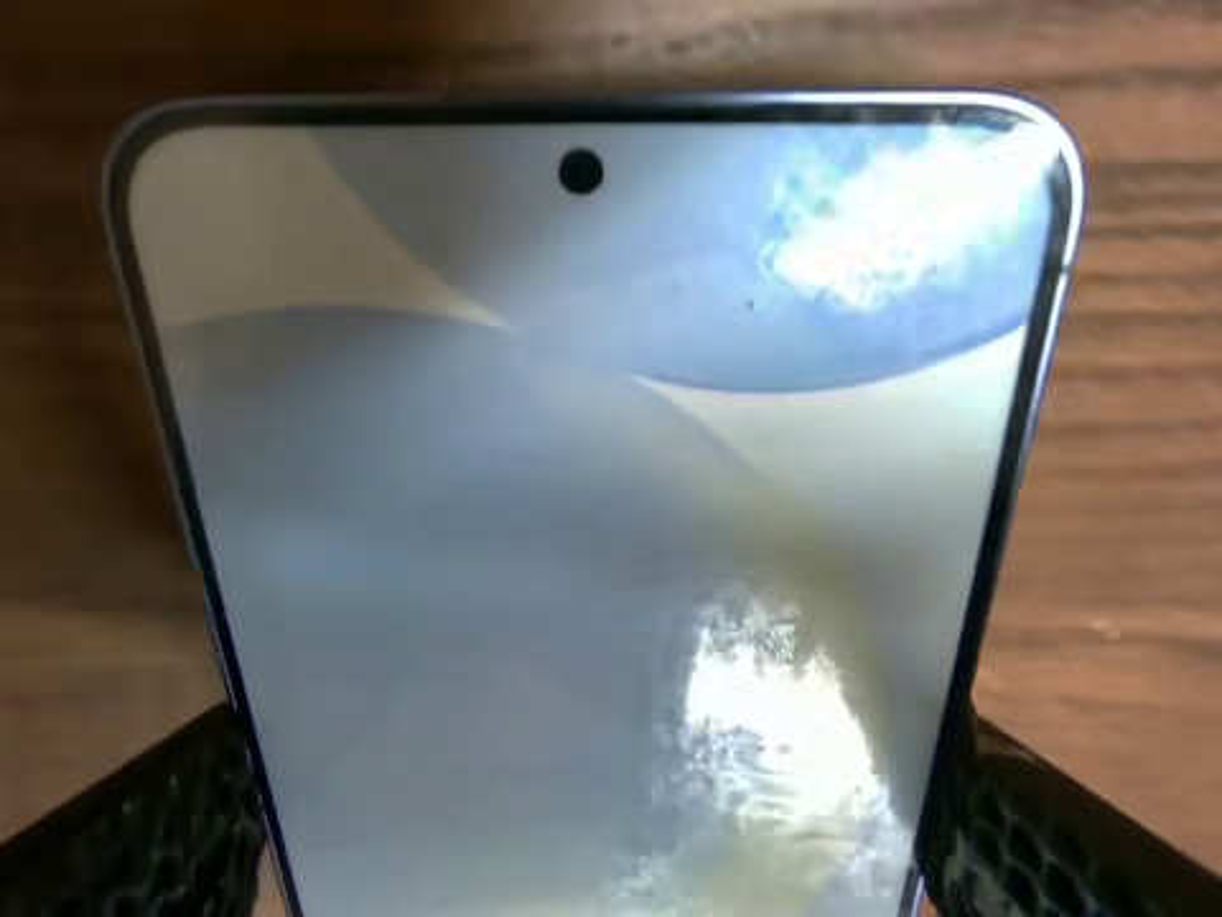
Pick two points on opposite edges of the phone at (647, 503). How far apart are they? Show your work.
Physical size ~ 7.5 cm
Edges: (182, 503), (1011, 503)
Size in the image = 1011 - 182 = 829 px
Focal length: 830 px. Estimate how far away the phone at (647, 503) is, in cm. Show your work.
Depth = focal length * physical size / size in the image = 830 * 7.5 / 829 = 7.5 cm
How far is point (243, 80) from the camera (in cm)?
7.5
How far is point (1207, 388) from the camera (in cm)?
11.0
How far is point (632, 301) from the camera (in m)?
0.067
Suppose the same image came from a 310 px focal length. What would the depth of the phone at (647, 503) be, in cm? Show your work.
Depth = focal length * physical size / size in the image = 310 * 7.5 / 829 = 2.8 cm
